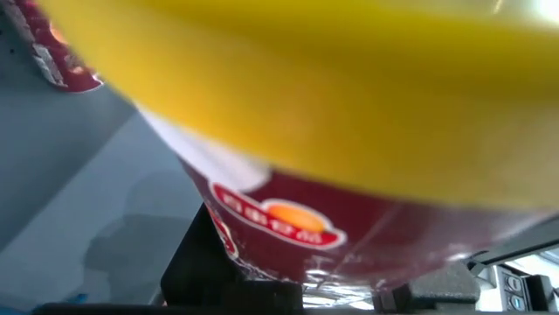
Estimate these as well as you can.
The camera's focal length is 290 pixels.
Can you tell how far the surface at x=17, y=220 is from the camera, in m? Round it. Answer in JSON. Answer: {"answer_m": 0.24}
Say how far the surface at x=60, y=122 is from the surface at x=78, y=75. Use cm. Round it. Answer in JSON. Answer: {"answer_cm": 6}
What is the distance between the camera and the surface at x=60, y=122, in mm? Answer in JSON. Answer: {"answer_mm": 306}
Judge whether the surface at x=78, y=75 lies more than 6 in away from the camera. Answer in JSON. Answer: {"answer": true}
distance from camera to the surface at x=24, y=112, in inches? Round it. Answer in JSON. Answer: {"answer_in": 12}
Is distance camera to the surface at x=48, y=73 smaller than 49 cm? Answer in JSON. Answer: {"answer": true}
